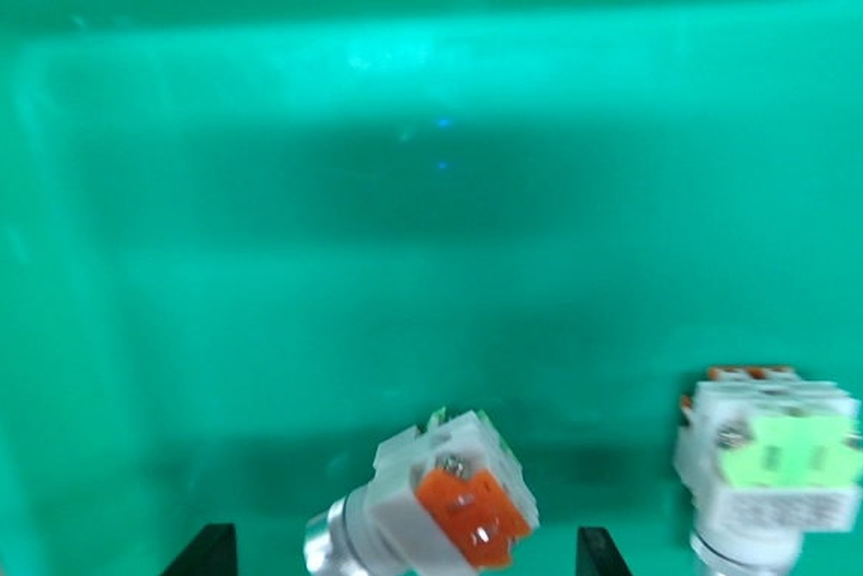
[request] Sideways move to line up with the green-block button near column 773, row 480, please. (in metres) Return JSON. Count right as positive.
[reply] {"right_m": 0.094}
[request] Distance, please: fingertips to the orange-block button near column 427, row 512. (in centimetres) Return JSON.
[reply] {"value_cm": 1.9}
